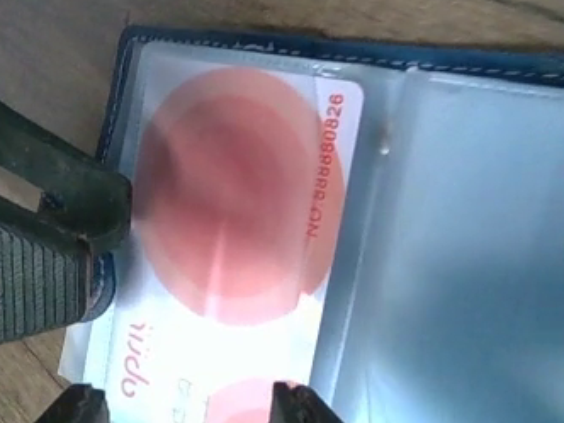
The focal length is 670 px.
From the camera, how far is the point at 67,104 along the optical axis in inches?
7.24

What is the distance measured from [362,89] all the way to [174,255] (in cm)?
5.6

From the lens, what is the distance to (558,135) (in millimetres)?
102

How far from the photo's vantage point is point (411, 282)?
116 millimetres

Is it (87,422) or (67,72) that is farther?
(67,72)

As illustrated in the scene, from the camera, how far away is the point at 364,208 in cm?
12.3

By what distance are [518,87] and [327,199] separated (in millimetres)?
38

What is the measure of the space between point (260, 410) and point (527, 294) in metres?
0.058

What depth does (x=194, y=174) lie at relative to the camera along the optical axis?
14.3 centimetres

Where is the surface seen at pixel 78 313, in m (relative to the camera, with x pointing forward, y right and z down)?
(0.112, -0.035, 0.018)

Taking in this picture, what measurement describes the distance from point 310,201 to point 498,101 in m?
0.038

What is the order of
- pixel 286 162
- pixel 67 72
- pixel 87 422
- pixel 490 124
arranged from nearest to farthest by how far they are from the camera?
pixel 87 422, pixel 490 124, pixel 286 162, pixel 67 72

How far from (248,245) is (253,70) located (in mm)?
35

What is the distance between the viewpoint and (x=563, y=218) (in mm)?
102

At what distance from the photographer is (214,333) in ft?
0.464

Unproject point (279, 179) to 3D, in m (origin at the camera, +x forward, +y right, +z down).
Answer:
(0.131, -0.001, -0.006)

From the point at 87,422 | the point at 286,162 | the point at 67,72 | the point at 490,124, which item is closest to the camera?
the point at 87,422

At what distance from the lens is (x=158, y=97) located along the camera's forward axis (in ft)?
0.488

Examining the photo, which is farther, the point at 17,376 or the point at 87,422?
the point at 17,376

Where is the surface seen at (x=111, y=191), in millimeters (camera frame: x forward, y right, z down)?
(137, -36, -4)

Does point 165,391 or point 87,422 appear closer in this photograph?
point 87,422

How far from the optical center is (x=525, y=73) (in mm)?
116

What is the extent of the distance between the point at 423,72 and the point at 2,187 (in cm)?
14.1
